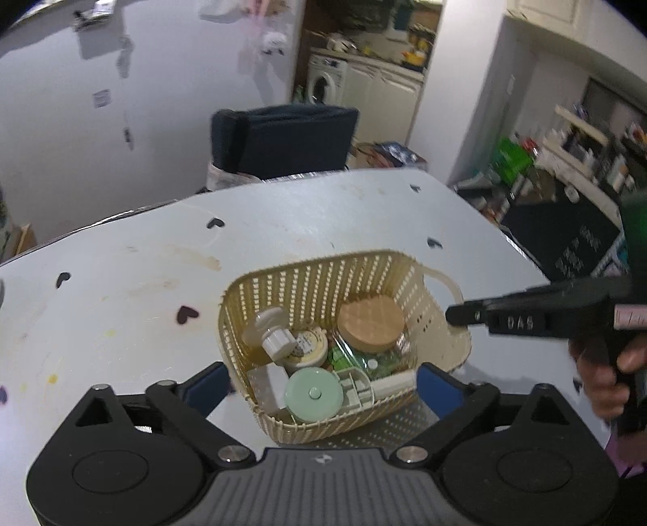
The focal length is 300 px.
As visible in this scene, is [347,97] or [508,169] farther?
[347,97]

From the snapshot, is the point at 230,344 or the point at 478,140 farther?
the point at 478,140

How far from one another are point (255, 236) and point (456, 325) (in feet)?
0.999

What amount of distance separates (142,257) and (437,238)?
476mm

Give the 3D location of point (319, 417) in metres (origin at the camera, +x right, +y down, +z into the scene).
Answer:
(-0.002, 0.099, 0.233)

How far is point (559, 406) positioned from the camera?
6.8cm

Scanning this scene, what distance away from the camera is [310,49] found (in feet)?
7.545

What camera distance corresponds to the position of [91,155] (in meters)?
0.720

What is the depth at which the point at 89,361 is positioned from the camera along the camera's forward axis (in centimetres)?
26.0

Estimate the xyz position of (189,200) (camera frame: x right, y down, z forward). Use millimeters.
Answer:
(-231, -166, 470)

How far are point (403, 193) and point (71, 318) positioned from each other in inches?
24.52

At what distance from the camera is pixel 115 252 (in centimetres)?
37.0

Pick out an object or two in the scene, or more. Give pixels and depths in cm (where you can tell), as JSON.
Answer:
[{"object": "round cream tin", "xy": [309, 343], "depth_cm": 29.7}, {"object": "wooden lid", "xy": [369, 326], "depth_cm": 29.5}, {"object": "round mint-green tin", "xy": [313, 394], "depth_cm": 24.4}, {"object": "cream plastic basket", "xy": [307, 279], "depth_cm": 27.6}, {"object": "small glass bottle", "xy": [268, 334]}]

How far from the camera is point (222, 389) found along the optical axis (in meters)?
0.122

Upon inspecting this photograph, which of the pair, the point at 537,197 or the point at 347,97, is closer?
the point at 537,197

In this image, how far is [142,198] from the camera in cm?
94.8

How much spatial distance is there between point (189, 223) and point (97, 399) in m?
0.409

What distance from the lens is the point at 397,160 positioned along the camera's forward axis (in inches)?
66.41
